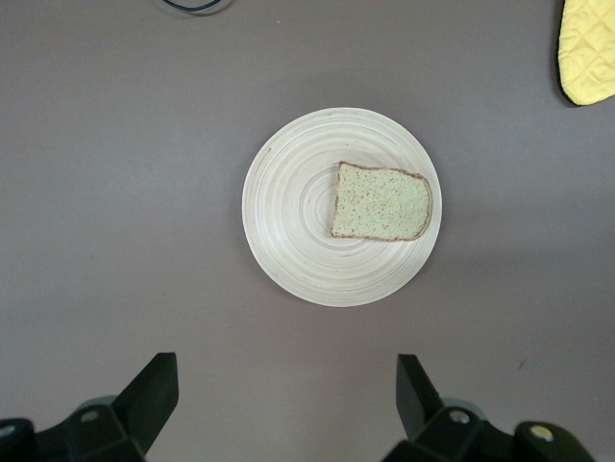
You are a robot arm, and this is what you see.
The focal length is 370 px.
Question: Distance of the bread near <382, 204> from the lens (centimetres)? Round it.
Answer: About 57 cm

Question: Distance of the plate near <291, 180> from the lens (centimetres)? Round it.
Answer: About 59 cm

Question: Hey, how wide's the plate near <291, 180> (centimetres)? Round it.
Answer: About 30 cm

